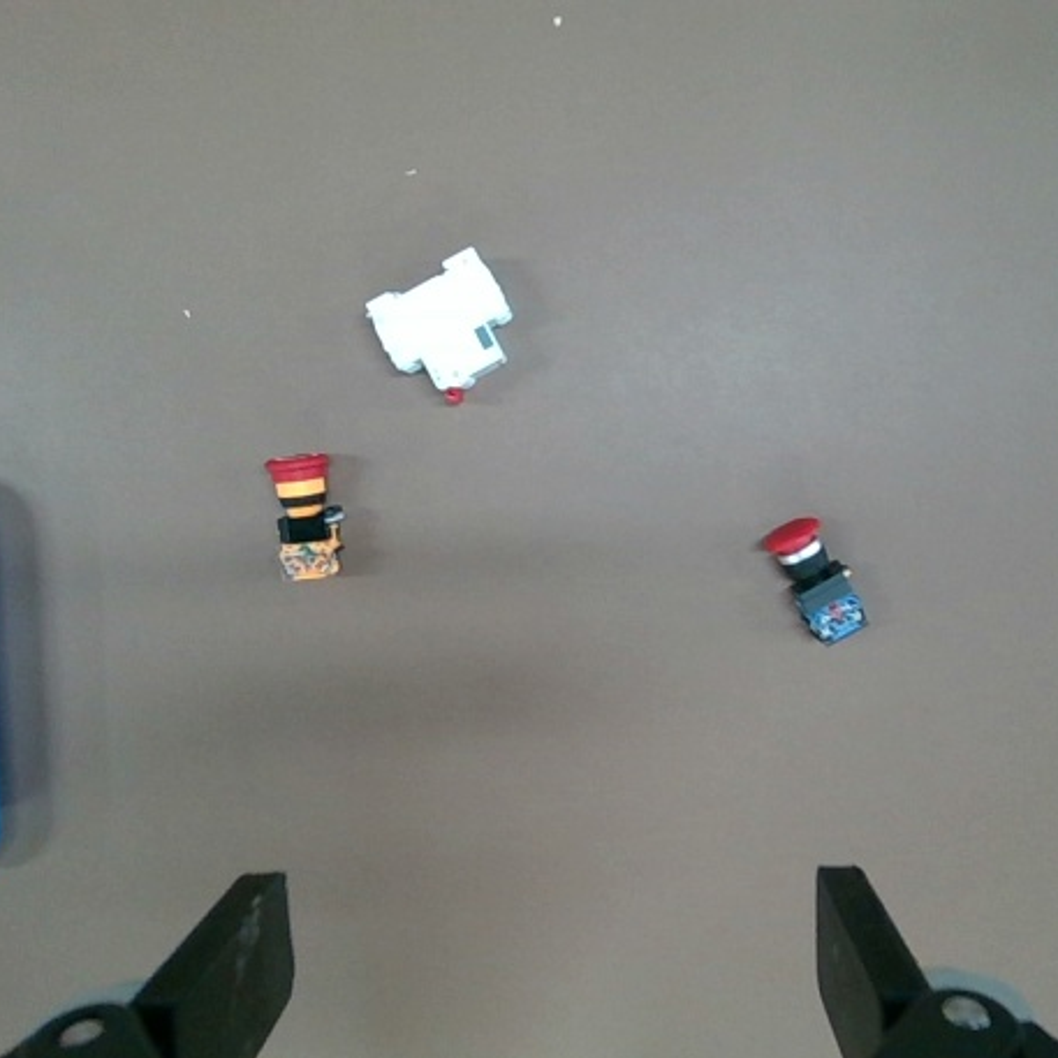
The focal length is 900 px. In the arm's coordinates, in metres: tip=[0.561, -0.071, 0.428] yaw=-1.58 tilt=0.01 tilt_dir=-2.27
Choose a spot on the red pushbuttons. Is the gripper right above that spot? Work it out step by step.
Red pushbuttons: at (813, 577)
Going straight down, the gripper lands at: (585, 570)
Error right in the picture: about 0.146 m
Error up in the picture: about -0.004 m
Picture right, in the arm's axes = (cos(yaw), sin(yaw)) = (cos(-1.58), sin(-1.58)) = (-0.009, -1.000)
Picture up, in the arm's axes = (-sin(yaw), cos(yaw)) = (1.000, -0.009)
Move = error right * picture right + error up * picture up = 0.146 * (-0.009, -1.000) + (-0.004) * (1.000, -0.009) = (-0.005, -0.146) m
Goal = tip + move = (0.561, -0.071) + (-0.005, -0.146) = (0.556, -0.217) m
Distance to move = sqrt((-0.005)^2 + (-0.146)^2) = 0.146 m
Lined up (within 0.02 m)? 0.146 >= 0.02, so no
